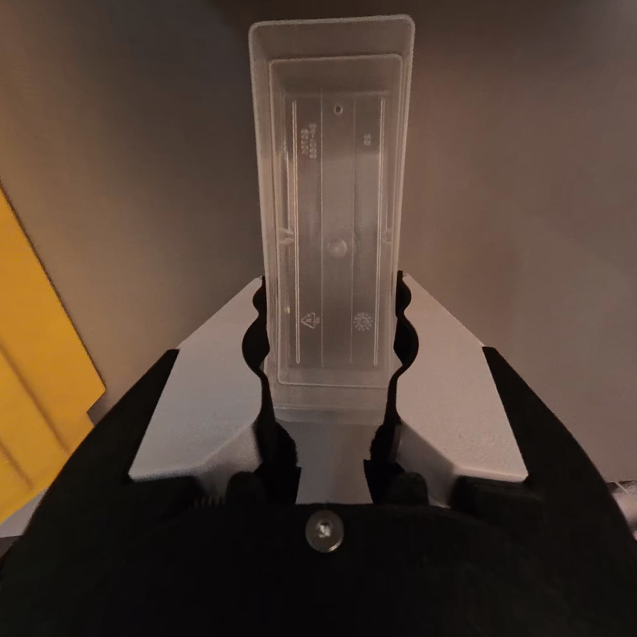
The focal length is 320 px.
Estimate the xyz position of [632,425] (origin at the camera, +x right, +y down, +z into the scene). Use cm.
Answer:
(23.2, 7.9, 22.8)

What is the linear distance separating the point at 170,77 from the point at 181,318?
136 mm

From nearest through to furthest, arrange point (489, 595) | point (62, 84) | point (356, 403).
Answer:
point (489, 595) < point (356, 403) < point (62, 84)

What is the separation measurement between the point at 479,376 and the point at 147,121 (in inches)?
7.94

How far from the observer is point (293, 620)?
4.3 cm

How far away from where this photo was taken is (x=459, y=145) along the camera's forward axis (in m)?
0.17

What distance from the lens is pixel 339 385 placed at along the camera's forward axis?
0.15m

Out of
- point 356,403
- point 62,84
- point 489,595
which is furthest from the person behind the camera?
point 62,84

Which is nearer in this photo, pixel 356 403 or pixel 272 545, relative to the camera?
pixel 272 545

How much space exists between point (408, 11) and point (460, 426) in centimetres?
18.4

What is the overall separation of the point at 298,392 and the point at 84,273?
0.17 meters

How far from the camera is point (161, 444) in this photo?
7.0 centimetres

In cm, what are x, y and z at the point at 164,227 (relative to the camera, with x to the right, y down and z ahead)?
(-9.2, -5.5, 19.7)

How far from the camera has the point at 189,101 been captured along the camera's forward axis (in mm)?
168

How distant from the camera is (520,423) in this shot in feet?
0.23

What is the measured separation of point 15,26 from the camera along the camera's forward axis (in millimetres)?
161

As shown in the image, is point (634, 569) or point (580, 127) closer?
point (634, 569)

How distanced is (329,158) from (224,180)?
0.07 meters

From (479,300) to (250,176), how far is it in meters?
0.16

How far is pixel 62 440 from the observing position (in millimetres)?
205

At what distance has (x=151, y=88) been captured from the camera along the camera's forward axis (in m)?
0.17

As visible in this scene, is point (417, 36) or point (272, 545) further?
point (417, 36)

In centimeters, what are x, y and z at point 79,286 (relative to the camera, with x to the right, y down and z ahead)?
(-15.4, -2.1, 21.8)
